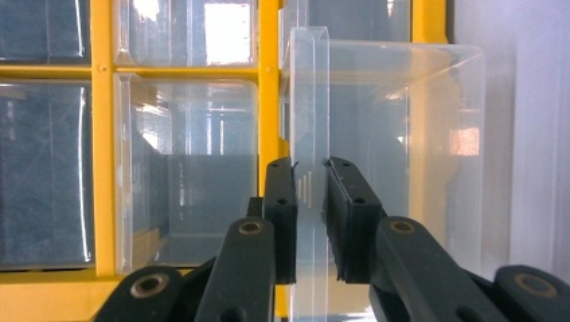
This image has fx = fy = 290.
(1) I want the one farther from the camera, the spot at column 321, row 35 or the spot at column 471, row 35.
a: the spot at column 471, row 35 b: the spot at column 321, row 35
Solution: a
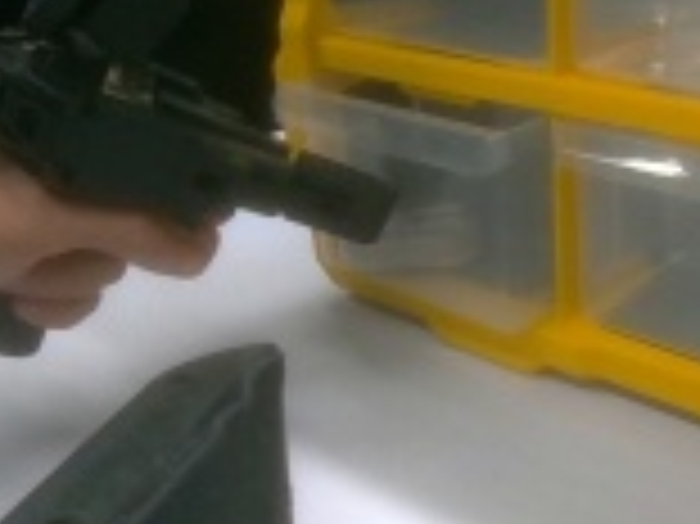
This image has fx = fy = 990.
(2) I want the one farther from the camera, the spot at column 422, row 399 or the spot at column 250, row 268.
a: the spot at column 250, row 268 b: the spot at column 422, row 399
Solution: a
